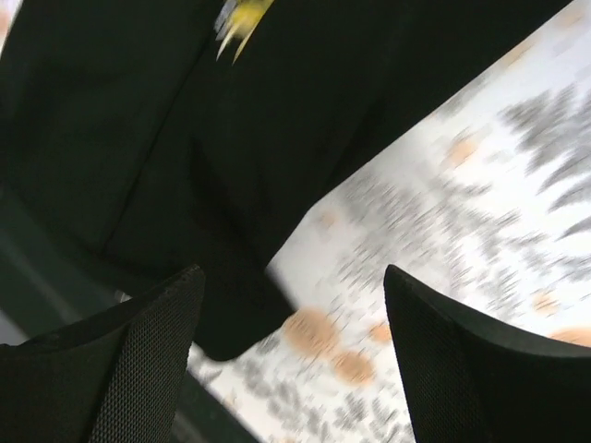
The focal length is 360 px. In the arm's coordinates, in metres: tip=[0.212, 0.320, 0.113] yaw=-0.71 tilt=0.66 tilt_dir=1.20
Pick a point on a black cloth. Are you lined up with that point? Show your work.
Black cloth: pixel (161, 157)
Spot straight below the gripper: (330, 218)
Error right in the picture: about -0.120 m
Error up in the picture: about 0.038 m
Picture right, in the arm's axes = (cos(yaw), sin(yaw)) = (cos(-0.71), sin(-0.71)) = (0.758, -0.652)
Picture up, in the arm's axes = (-sin(yaw), cos(yaw)) = (0.652, 0.758)
Move = error right * picture right + error up * picture up = -0.120 * (0.758, -0.652) + 0.038 * (0.652, 0.758) = (-0.066, 0.107) m
Target = tip + move = (0.212, 0.320) + (-0.066, 0.107) = (0.146, 0.427) m
Distance to move = sqrt((-0.066)^2 + 0.107^2) = 0.126 m
Lined up (within 0.02 m)? 0.126 >= 0.02, so no
